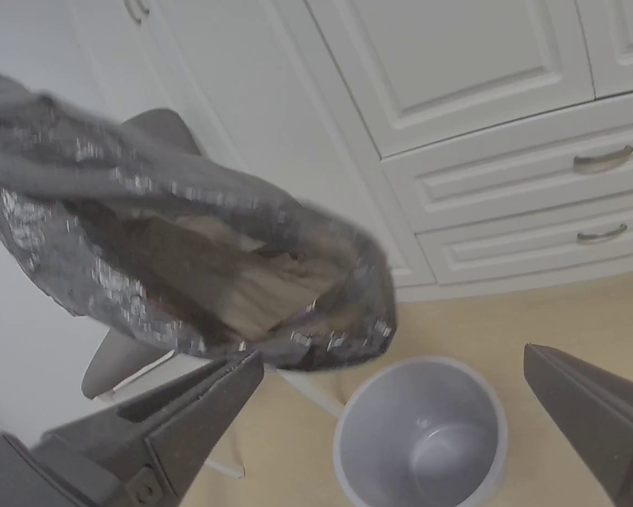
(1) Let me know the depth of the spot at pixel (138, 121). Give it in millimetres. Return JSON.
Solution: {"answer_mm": 612}
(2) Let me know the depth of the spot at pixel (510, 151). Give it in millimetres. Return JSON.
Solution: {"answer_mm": 380}
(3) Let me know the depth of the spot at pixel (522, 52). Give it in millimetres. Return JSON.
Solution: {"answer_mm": 276}
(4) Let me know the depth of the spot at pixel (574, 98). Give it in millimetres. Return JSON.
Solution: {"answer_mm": 274}
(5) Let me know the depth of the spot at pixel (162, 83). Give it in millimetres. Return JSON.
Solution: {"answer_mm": 628}
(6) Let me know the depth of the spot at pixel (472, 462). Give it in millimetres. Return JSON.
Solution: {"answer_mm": 397}
